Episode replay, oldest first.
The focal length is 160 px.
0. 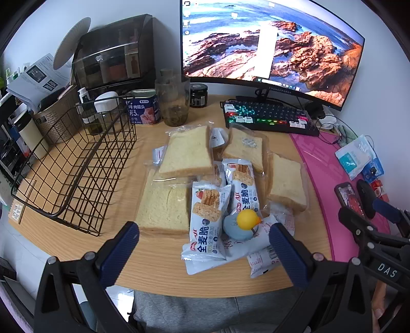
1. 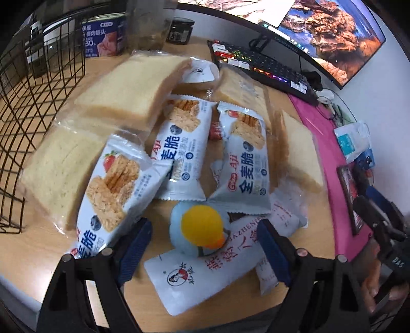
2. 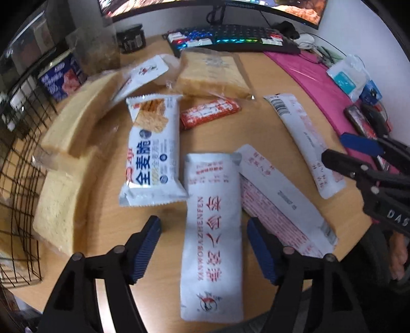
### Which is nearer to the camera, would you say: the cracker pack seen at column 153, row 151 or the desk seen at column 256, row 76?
cracker pack

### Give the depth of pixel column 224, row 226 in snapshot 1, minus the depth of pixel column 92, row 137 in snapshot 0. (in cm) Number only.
-27

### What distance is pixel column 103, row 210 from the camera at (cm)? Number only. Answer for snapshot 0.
24

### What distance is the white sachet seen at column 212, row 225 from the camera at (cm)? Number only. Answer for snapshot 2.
11

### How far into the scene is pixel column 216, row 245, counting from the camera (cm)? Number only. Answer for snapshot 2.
10

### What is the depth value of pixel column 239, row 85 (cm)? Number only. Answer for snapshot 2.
15

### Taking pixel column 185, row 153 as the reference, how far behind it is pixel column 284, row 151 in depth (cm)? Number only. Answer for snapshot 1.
4

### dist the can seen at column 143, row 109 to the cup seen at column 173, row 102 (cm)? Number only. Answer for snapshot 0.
9

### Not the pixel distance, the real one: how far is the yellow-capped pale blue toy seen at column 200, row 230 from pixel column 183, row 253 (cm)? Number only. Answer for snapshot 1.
3

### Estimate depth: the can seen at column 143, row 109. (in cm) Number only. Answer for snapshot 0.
36

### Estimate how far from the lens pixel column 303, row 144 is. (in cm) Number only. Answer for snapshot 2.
14

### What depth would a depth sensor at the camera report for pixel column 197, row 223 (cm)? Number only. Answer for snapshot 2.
11

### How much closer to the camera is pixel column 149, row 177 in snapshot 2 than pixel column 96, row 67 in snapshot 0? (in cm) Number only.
19

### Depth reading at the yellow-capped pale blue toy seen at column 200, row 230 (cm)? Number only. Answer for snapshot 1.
10

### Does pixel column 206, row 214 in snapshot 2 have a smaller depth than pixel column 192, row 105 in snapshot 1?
Yes

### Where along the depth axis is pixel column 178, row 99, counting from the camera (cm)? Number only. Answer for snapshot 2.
14

